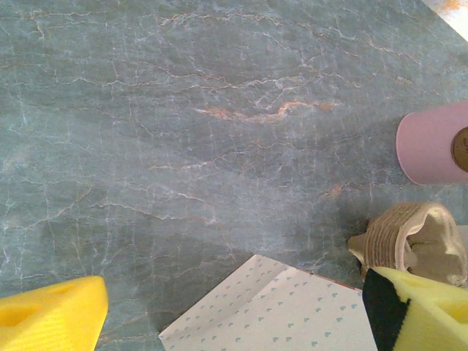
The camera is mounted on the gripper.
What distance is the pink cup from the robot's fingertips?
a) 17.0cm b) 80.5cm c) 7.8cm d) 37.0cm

d) 37.0cm

